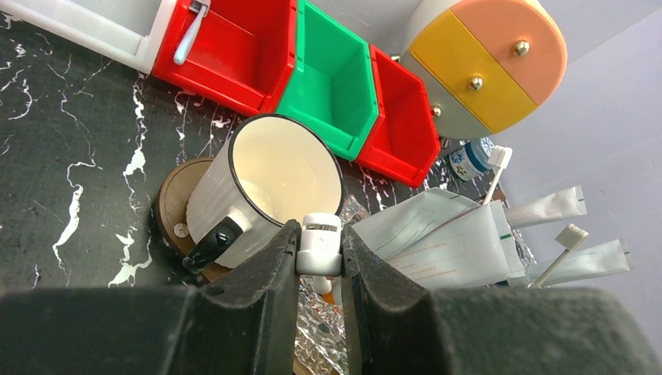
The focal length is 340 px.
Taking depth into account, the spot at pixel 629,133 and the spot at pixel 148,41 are 83 cm apart.
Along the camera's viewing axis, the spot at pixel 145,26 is 36 cm out.
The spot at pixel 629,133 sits 65 cm from the camera.
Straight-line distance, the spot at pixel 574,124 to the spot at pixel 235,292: 88 cm.
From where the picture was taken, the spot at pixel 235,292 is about 7 cm away.
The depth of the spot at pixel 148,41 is 29 cm.
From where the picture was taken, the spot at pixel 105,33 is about 28 cm away.
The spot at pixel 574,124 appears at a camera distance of 73 cm.
